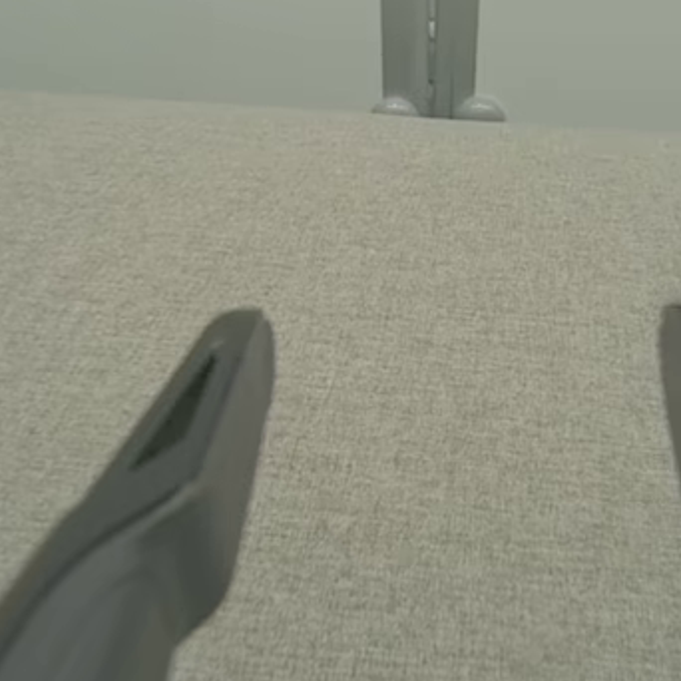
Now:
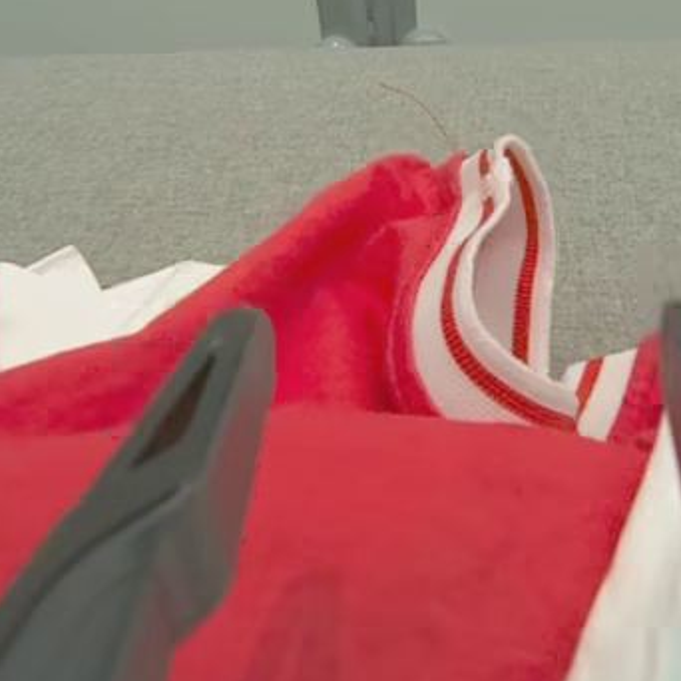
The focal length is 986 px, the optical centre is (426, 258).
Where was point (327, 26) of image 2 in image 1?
[389, 86]
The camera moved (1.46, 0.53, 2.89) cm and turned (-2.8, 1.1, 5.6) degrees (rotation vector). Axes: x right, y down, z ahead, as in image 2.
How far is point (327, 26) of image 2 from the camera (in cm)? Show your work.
In image 1: (389, 86)
Lens distortion: small
Without the rotation = (389, 86) rotated by (2.8, -1.1, -5.6) degrees = (350, 41)
Shift in x = 350 - 327 = 23 px
Pixels from centre = 350 - 426 = -76 px
Depth = (focal length × move right - pixels from centre × move ahead) / shift = (986 × 1.46 - (-76) × 2.89) / 23 = (1439.56 - (-219.64)) / 23 = 1659.2 / 23 = 72.1 cm
